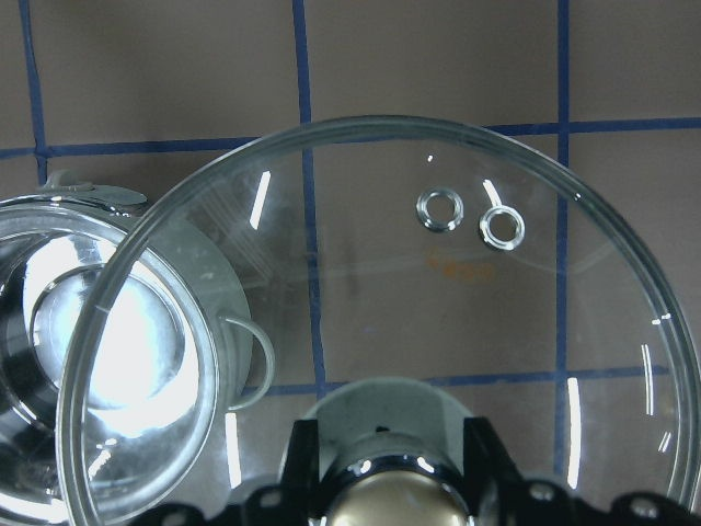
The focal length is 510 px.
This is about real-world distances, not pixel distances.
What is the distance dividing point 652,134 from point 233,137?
0.388 m

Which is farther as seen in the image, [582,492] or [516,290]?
[582,492]

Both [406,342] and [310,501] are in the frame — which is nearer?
[310,501]

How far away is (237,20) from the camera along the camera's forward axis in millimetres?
448

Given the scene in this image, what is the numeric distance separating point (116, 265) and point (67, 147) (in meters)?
0.341

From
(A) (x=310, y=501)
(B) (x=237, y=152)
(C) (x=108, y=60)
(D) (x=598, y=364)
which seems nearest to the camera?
(A) (x=310, y=501)

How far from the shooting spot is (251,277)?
471mm

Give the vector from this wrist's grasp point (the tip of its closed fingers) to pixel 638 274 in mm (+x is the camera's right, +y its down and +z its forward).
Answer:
(96, -54, 33)

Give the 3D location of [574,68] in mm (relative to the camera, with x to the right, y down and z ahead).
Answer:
(198, -174, 460)

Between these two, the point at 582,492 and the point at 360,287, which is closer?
the point at 360,287

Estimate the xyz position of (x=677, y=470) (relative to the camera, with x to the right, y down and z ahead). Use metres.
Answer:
(0.126, 0.083, 0.198)

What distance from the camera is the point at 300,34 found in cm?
45.2

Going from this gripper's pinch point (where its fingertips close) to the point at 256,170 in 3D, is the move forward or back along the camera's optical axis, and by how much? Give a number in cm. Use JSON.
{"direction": "forward", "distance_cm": 3.7}

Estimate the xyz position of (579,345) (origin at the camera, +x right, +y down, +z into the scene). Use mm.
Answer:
(218, 84, 496)

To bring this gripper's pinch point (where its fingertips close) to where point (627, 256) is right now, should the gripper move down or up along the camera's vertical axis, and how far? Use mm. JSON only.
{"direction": "up", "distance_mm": 61}

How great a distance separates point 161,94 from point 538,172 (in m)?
0.376

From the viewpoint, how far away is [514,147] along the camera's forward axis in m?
0.192

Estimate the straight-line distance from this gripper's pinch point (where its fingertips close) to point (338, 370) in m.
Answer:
0.341

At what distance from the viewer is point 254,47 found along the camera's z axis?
0.452 metres

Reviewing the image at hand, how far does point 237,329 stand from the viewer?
1.276ft

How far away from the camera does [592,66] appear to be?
461mm

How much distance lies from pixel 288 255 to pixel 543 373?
275 millimetres

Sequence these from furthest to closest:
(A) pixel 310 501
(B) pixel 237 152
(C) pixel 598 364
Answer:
(C) pixel 598 364 → (B) pixel 237 152 → (A) pixel 310 501

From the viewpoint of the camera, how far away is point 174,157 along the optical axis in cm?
46.4

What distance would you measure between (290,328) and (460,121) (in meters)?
0.251

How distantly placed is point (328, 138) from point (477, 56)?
320 millimetres

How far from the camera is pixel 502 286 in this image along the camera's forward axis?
48.6cm
